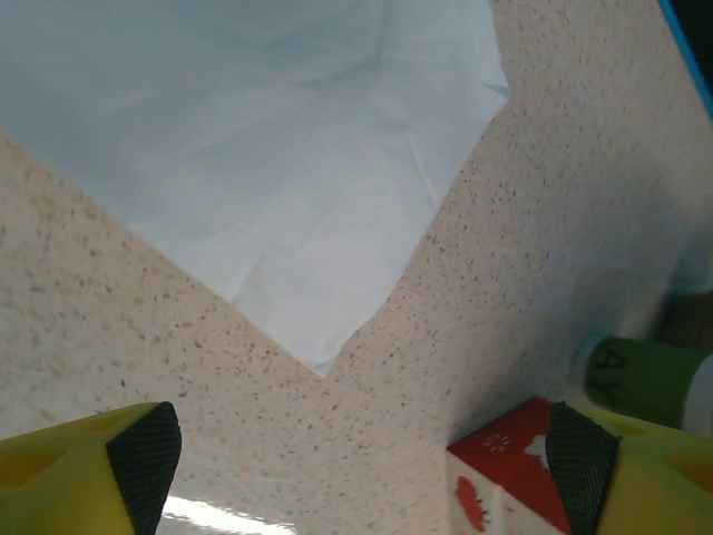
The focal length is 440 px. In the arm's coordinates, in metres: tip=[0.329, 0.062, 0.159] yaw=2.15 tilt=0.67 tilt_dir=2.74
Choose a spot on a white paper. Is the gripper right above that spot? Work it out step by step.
White paper: at (283, 144)
Spot straight below the gripper: (202, 305)
Offset right in the picture ≈ 0.020 m
Offset up in the picture ≈ 0.073 m
Picture right, in the arm's axes = (cos(yaw), sin(yaw)) = (cos(2.15), sin(2.15)) = (-0.547, 0.837)
Picture up, in the arm's axes = (-sin(yaw), cos(yaw)) = (-0.837, -0.547)
Move = offset right × picture right + offset up × picture up = 0.020 × (-0.547, 0.837) + 0.073 × (-0.837, -0.547) = (-0.072, -0.023) m
New position = tip + move = (0.329, 0.062) + (-0.072, -0.023) = (0.257, 0.039) m
Distance to move = √((-0.072)² + (-0.023)²) = 0.076 m
Lined up (within 0.02 m)? 0.076 ≥ 0.02, so no
